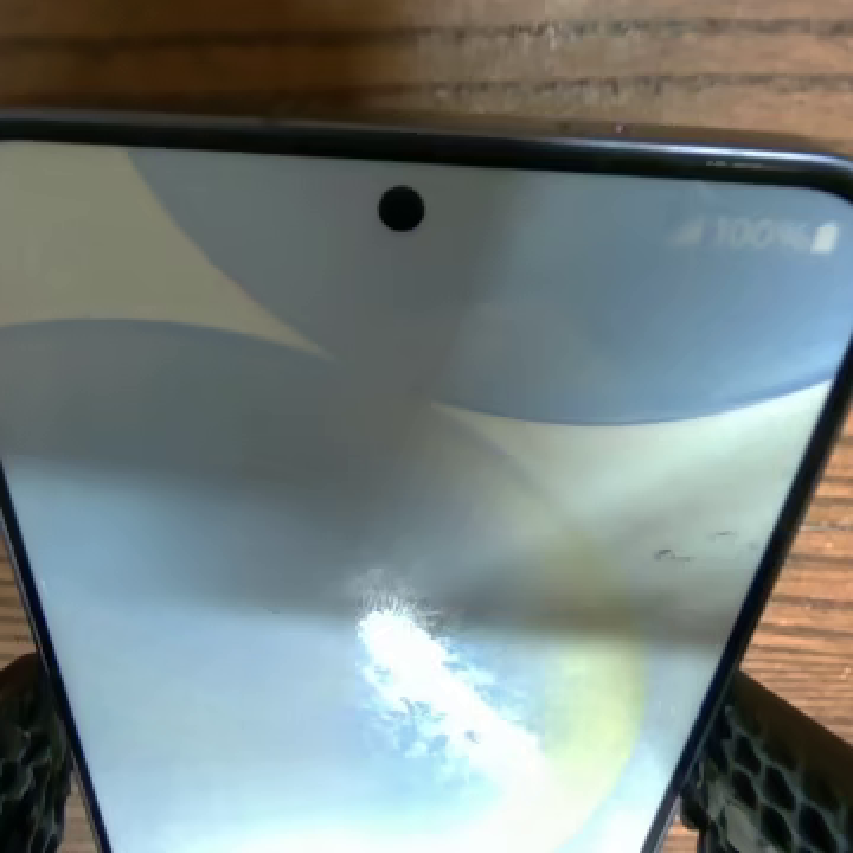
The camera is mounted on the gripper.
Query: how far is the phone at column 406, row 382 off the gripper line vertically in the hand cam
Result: 4.5 centimetres up.
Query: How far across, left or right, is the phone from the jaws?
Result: 0.2 centimetres right.
